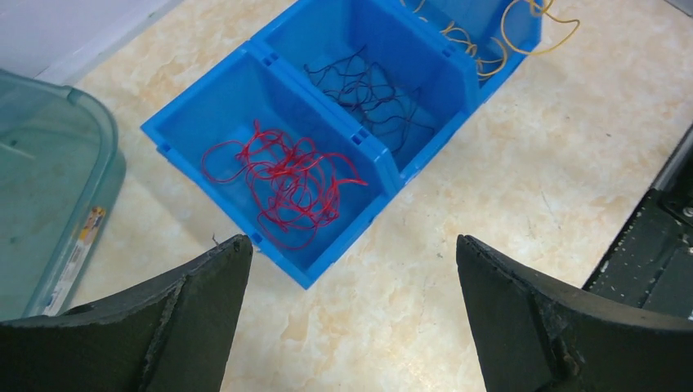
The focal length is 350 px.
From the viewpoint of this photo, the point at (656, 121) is 523 millimeters away.
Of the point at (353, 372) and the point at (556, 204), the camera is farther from the point at (556, 204).
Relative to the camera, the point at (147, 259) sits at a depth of 435 millimeters.
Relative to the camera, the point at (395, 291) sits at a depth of 442 millimeters.
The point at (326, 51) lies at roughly 508 millimeters from the camera.
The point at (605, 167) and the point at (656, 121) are 119 millimeters apart.
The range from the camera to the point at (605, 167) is 500 millimeters.
